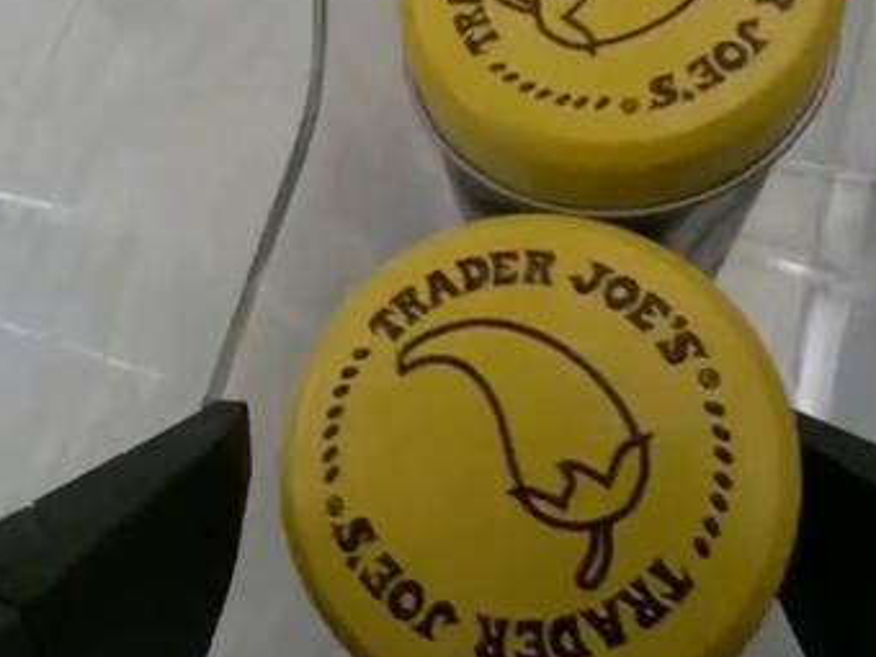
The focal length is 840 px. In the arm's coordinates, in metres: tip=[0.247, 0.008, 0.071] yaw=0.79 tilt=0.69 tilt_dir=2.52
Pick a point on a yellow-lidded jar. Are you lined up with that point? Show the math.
Yellow-lidded jar: at (542, 470)
Going straight down, the gripper lands at: (496, 436)
Error right in the image ≈ 0.006 m
Error up in the image ≈ -0.009 m
Image right, in the arm's axes = (cos(yaw), sin(yaw)) = (cos(0.79), sin(0.79)) = (0.704, 0.710)
Image up, in the arm's axes = (-sin(yaw), cos(yaw)) = (-0.710, 0.704)
Move = error right × image right + error up × image up = 0.006 × (0.704, 0.710) + (-0.009) × (-0.710, 0.704) = (0.011, -0.002) m
New position = tip + move = (0.247, 0.008) + (0.011, -0.002) = (0.258, 0.006) m
Distance to move = √(0.011² + (-0.002)²) = 0.011 m
Lined up (within 0.02 m)? 0.011 < 0.02, so yes
